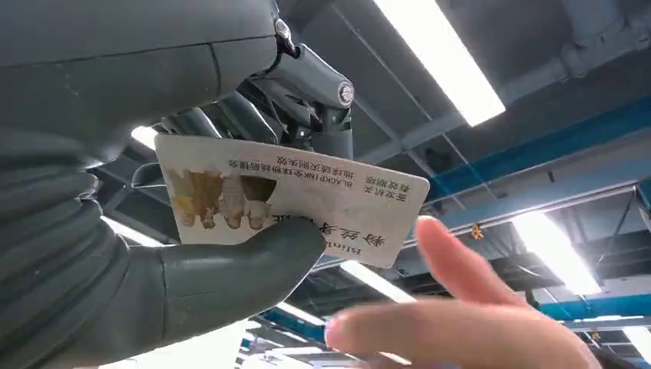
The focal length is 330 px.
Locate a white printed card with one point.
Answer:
[308,197]

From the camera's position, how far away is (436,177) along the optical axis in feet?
10.651
